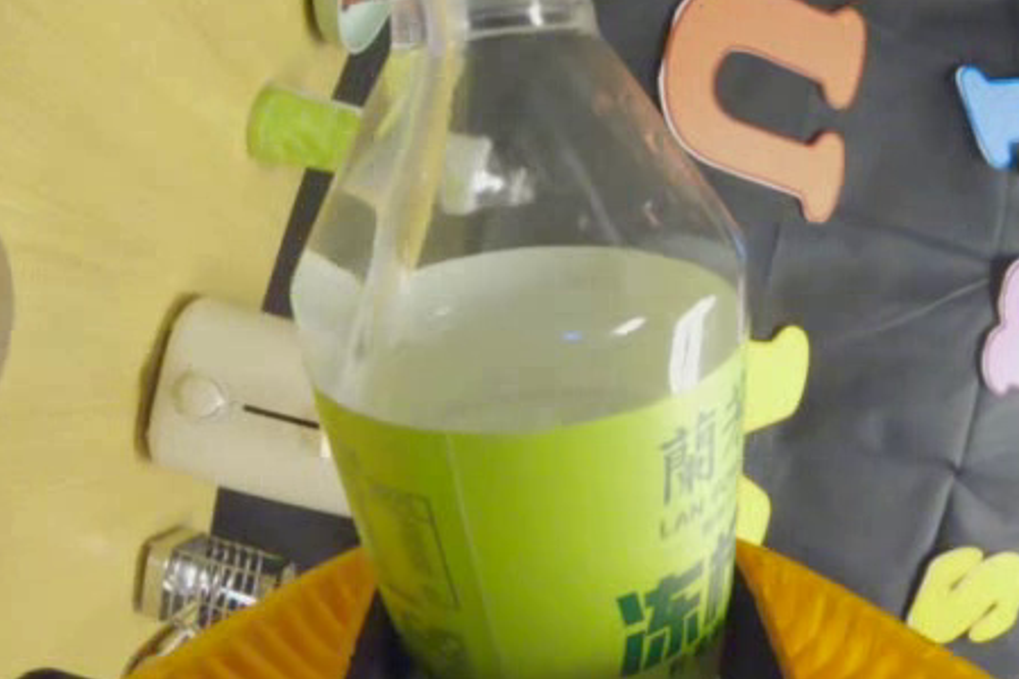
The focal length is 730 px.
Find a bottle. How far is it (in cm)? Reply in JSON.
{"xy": [519, 288], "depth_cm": 8.4}
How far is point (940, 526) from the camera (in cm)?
87.3
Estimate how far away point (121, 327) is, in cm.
36.3
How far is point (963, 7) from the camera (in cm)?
97.7
